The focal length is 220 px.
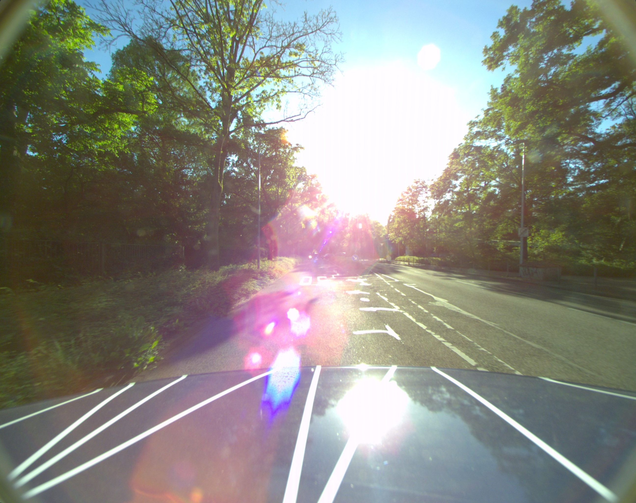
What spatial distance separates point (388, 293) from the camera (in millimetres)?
8938

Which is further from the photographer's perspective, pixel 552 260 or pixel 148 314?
pixel 552 260

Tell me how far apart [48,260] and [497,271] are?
26.2 meters

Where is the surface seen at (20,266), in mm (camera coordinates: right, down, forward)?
(-8060, 325, 6032)

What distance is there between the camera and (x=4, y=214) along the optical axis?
28.0 ft

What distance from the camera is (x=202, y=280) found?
23.5 ft

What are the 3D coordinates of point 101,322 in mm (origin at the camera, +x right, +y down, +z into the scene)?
(-3540, 1119, 3633)

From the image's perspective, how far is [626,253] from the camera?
14080 mm

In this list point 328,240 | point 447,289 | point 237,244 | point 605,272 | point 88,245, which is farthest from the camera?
point 328,240

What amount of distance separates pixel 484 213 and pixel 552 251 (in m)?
7.19

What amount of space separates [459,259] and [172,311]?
25511 mm

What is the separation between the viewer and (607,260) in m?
14.3

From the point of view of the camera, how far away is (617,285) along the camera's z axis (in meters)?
11.2

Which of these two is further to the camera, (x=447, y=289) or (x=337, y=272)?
(x=337, y=272)

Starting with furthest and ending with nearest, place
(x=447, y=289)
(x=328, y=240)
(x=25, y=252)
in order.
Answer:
(x=328, y=240), (x=447, y=289), (x=25, y=252)

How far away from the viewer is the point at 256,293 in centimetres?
891

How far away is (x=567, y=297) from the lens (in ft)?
30.0

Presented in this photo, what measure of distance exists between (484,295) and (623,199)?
14.3 metres

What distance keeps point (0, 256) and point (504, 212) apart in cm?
2520

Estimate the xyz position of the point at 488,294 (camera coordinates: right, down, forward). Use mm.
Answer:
(6987, 1658, 9214)

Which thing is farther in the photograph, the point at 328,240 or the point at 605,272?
the point at 328,240

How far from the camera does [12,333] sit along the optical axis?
2871mm

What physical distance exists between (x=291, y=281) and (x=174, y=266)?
6531 mm
